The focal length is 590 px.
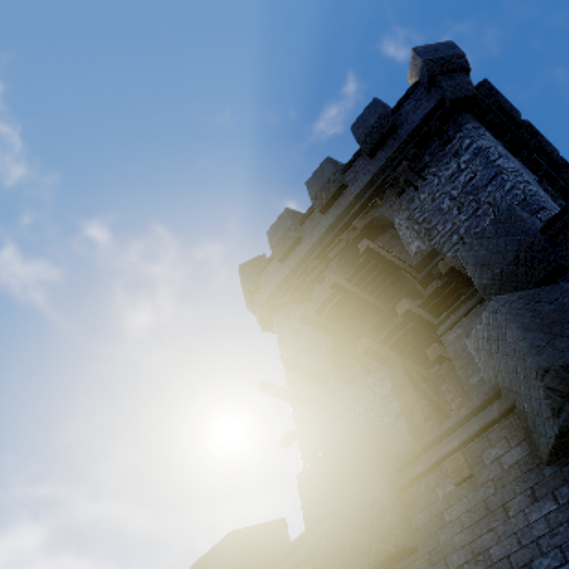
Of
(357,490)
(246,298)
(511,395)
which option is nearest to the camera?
(511,395)

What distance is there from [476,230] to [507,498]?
1076cm

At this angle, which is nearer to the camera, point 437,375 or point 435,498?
point 435,498

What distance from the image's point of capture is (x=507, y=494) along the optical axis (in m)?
6.09

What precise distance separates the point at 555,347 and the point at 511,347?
1.58 ft

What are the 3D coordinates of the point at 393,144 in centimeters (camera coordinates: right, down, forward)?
(364, -446, 2009)

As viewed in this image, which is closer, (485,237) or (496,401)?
(496,401)

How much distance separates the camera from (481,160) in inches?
665

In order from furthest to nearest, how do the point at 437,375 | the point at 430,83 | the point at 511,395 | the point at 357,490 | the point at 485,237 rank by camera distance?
the point at 430,83 > the point at 437,375 > the point at 485,237 > the point at 357,490 > the point at 511,395

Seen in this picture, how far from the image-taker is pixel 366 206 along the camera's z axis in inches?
801

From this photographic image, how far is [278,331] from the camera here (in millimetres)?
21960

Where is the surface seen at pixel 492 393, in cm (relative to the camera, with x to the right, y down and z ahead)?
(253, 133, 689)

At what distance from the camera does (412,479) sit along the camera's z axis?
714 cm

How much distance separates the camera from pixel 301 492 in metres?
8.06

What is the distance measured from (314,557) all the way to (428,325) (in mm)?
7184

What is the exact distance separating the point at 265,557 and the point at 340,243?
13.6 metres

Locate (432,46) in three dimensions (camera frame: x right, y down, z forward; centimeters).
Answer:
(488, -756, 2042)

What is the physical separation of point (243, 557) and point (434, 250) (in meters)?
10.1

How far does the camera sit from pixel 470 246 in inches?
456

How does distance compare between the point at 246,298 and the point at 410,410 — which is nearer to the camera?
the point at 410,410

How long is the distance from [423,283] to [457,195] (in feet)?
9.26

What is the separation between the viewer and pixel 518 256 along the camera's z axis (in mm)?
10541

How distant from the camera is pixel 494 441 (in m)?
6.53
